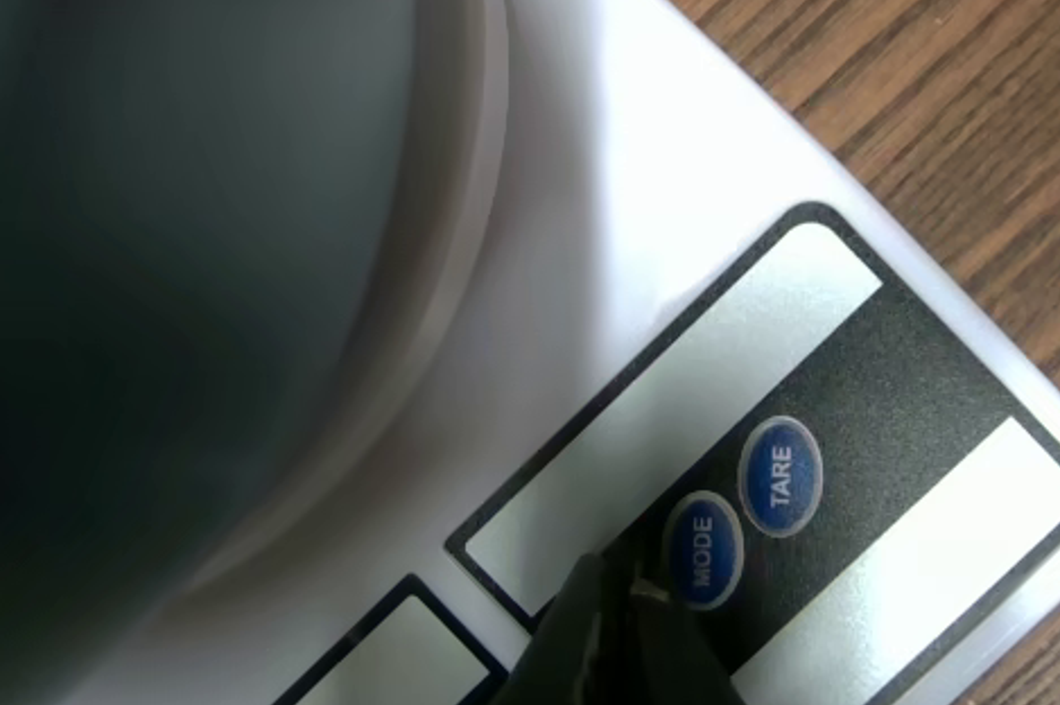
**Question:** Moving the TARE button at (780, 464) which way, right or left, would make it less off-centre in the picture?
**Answer:** left

**Question:** If a printed copy of the photo were rotated by 180 degrees twice, where would the TARE button at (780, 464) be, left or right?
**Answer:** right

